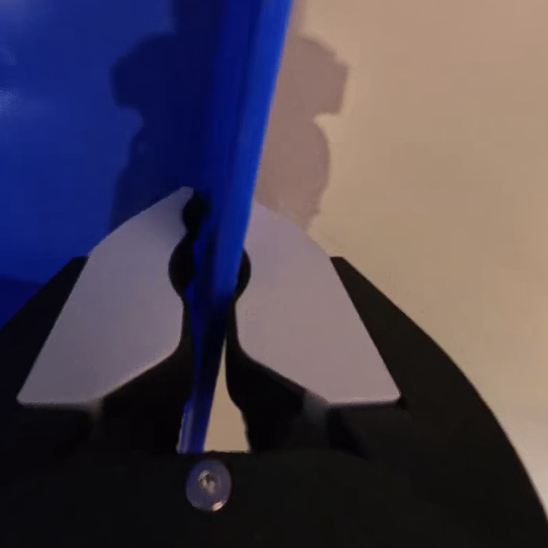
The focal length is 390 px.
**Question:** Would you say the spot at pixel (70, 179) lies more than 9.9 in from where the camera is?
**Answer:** No

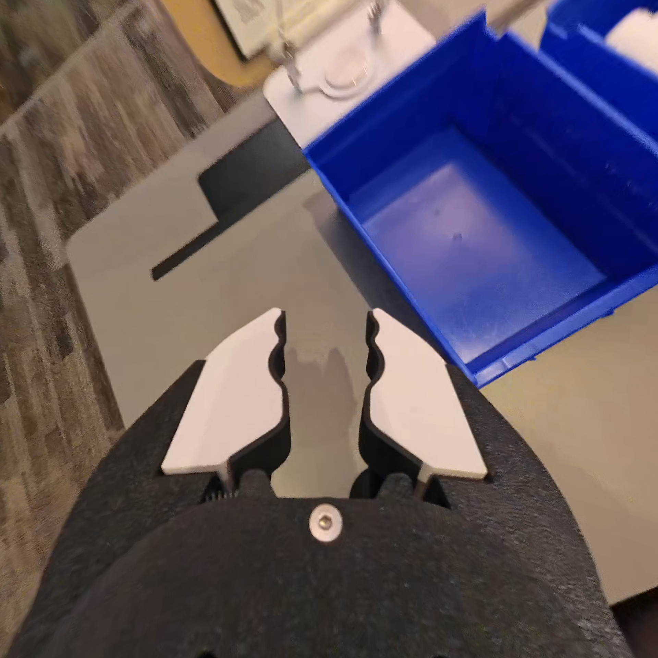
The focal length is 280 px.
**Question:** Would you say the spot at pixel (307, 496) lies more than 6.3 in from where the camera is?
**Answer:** Yes

